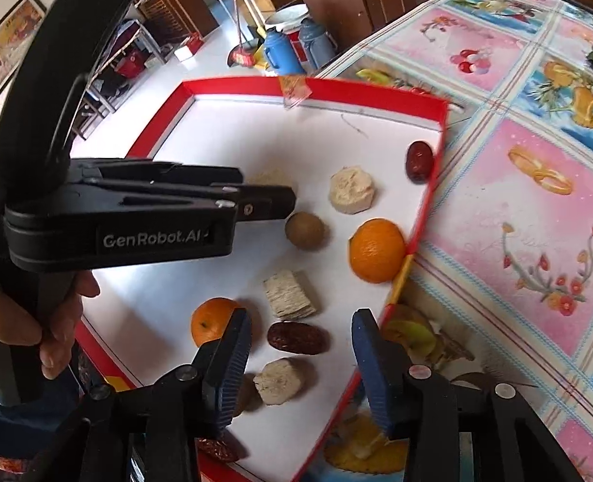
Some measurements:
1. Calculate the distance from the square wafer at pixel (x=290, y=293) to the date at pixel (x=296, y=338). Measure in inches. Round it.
Somewhere around 1 in.
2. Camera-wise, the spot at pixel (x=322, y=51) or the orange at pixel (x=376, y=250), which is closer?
The closer one is the orange at pixel (x=376, y=250).
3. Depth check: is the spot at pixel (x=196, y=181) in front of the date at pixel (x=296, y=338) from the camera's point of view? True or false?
False
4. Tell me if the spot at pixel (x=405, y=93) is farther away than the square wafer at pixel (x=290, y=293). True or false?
True
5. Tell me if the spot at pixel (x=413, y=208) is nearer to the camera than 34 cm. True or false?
True
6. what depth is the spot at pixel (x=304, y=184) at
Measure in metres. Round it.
It's roughly 0.20 m from the lens.
